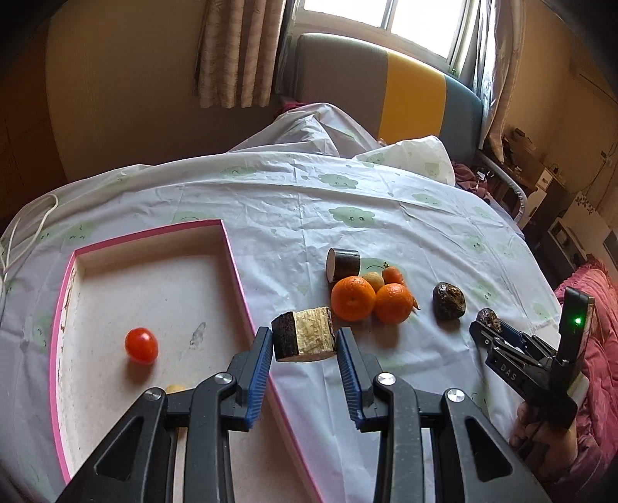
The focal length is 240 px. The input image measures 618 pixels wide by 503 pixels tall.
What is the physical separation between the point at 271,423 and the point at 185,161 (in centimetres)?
37.8

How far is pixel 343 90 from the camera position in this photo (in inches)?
30.21

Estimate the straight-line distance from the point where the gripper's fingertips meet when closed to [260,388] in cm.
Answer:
5.2

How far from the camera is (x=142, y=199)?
0.896 ft

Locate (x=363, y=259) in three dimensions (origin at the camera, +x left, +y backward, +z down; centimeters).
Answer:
(-7.0, -27.3, -1.2)

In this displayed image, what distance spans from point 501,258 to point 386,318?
0.337 metres

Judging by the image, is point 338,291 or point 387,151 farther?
point 387,151

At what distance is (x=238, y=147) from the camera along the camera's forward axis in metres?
0.627

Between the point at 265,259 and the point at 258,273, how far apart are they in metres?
0.021

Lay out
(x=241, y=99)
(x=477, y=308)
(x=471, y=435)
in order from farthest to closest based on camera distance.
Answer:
(x=241, y=99), (x=477, y=308), (x=471, y=435)

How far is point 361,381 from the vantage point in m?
0.075

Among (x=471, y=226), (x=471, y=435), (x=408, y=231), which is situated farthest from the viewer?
(x=471, y=226)

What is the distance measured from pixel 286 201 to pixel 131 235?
0.205 metres

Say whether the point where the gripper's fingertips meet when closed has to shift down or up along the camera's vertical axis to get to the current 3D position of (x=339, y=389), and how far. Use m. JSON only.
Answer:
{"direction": "down", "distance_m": 0.062}

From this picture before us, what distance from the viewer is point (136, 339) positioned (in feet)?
0.467

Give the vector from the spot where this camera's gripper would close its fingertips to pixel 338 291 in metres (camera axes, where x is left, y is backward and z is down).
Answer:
(-0.031, -0.076, -0.016)

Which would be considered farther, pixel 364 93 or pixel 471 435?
pixel 364 93

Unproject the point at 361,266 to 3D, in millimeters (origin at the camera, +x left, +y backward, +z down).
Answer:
(-66, -266, -4)

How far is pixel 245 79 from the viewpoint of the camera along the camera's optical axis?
0.691 metres

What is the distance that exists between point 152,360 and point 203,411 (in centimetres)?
12.7

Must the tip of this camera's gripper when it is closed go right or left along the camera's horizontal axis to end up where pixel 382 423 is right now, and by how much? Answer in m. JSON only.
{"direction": "right", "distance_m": 0.026}

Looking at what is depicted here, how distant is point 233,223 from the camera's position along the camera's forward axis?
0.912 ft

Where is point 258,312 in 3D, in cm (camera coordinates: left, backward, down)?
(4.1, -20.9, 3.8)

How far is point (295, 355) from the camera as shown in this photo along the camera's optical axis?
107 millimetres

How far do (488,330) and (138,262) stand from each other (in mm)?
394

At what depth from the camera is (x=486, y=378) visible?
0.186 meters

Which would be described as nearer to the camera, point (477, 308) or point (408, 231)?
point (477, 308)
